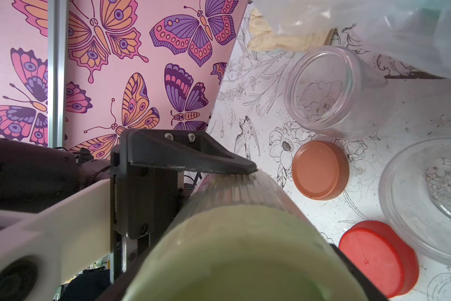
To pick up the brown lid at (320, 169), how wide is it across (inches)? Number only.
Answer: 3.2
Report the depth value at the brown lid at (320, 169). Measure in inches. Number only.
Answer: 10.9
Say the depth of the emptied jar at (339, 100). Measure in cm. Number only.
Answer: 17.4
